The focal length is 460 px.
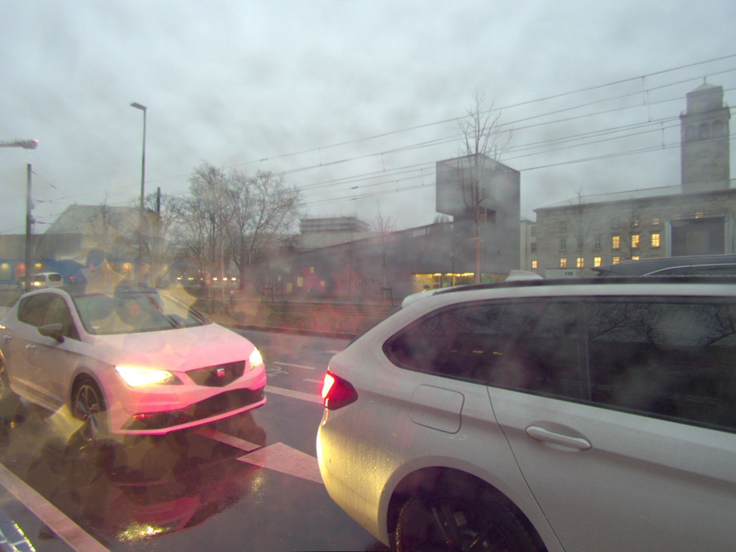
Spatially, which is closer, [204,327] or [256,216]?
[204,327]

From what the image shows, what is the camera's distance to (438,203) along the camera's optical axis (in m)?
45.5

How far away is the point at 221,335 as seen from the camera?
4885mm

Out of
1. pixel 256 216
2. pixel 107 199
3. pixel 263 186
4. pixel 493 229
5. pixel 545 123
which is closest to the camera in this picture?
pixel 545 123

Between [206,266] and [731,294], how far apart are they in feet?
204

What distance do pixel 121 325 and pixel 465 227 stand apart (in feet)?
131

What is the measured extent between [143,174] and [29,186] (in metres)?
20.4

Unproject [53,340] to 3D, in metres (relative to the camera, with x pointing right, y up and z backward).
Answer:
(-3.26, -0.65, -4.60)

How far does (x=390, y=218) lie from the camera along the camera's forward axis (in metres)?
26.2

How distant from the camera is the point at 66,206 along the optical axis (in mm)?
34622

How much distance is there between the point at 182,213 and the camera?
247 feet

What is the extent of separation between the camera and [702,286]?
5.50 feet

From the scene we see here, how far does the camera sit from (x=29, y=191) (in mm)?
32427

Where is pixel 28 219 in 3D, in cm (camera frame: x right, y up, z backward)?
(-2478, 401, -3235)

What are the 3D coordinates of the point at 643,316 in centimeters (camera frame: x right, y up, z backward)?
(105, -15, -181)

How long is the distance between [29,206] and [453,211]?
35.3 metres

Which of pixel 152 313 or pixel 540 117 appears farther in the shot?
pixel 152 313

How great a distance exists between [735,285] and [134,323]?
6.02m

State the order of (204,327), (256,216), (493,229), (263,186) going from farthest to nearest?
(263,186) > (256,216) > (493,229) > (204,327)

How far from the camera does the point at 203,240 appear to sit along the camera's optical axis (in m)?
65.4

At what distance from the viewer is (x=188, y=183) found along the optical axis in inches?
2961

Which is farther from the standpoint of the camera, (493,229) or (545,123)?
(493,229)

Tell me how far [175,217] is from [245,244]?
12.4m
